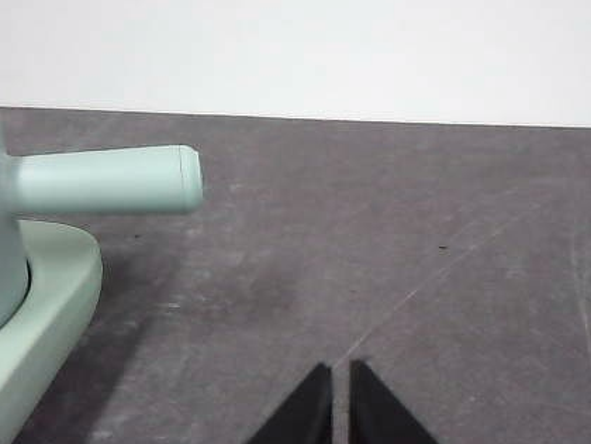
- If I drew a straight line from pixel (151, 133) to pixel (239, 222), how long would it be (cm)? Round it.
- 23cm
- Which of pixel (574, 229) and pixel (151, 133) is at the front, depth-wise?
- pixel (574, 229)
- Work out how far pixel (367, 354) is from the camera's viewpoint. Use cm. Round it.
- 35cm
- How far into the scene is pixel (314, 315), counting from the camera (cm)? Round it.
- 39cm
